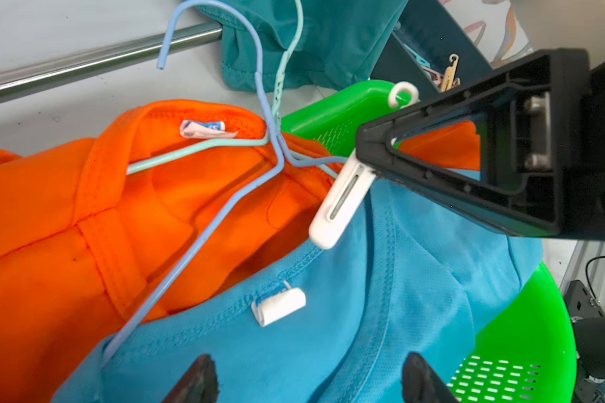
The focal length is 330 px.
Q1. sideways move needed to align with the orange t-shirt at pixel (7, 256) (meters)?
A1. left by 0.10 m

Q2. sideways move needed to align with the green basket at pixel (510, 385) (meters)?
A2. right by 0.15 m

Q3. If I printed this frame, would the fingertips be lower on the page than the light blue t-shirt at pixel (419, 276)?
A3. yes

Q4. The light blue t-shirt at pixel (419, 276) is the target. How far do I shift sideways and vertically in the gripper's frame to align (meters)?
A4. right by 0.07 m, down by 0.05 m

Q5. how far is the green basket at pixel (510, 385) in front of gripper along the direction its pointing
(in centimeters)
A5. 9 cm

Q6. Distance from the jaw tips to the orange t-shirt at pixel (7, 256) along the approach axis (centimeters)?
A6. 2 cm

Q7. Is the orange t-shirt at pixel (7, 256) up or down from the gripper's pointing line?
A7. up

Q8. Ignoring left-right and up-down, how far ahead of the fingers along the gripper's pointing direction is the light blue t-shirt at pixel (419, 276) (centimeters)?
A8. 10 cm

